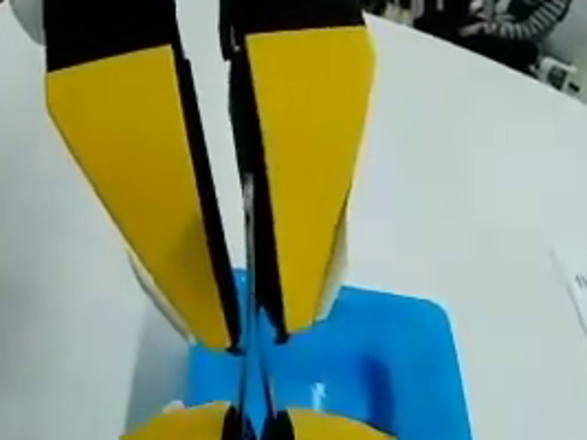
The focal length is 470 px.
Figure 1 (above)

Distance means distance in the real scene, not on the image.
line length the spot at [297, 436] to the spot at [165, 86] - 76 millimetres
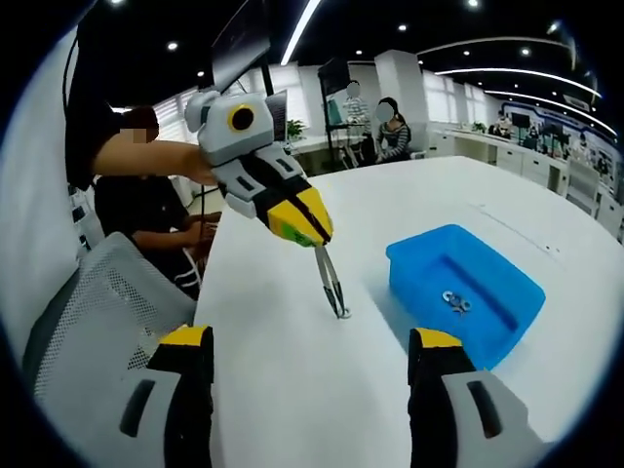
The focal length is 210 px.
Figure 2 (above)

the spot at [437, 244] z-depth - 235 millimetres
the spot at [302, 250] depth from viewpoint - 334 millimetres
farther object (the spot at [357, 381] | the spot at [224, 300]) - the spot at [224, 300]
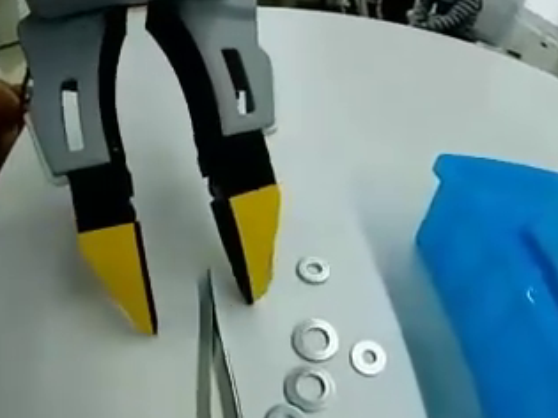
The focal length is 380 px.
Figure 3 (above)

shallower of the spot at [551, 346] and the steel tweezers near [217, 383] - the spot at [551, 346]
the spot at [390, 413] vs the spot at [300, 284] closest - the spot at [390, 413]
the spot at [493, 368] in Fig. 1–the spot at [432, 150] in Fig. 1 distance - 229 millimetres
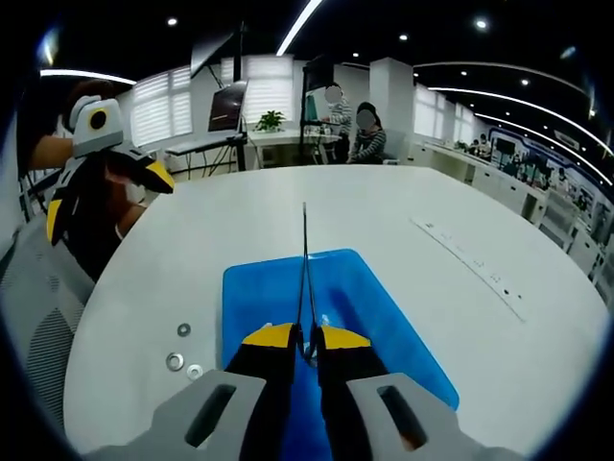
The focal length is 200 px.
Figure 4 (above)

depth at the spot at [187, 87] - 2824 millimetres
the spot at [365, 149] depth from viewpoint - 1930 millimetres
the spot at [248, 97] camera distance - 3365 millimetres
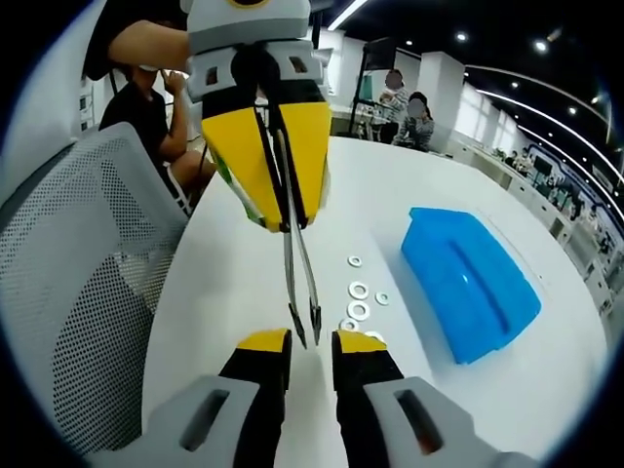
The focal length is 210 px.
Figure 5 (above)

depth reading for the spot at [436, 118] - 3017 millimetres
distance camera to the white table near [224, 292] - 159 millimetres
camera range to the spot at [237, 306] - 151 millimetres
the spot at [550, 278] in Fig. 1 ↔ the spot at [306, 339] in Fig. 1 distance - 257 millimetres
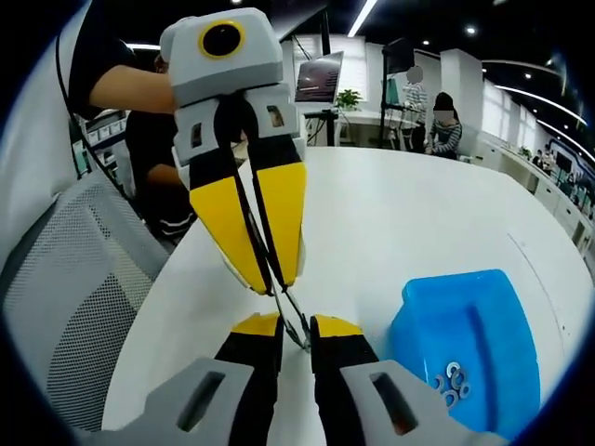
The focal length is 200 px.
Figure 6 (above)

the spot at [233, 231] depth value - 69 millimetres
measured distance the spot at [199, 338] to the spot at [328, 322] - 119 millimetres
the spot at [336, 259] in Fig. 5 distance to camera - 206 millimetres
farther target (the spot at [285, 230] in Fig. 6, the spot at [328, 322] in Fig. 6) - the spot at [328, 322] in Fig. 6
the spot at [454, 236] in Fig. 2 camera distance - 228 millimetres
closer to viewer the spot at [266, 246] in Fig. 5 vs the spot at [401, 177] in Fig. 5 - the spot at [266, 246] in Fig. 5
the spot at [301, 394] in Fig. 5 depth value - 105 millimetres
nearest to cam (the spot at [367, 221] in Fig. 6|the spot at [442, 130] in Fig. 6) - the spot at [367, 221] in Fig. 6
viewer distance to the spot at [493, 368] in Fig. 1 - 277 millimetres
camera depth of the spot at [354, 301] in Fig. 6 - 164 millimetres
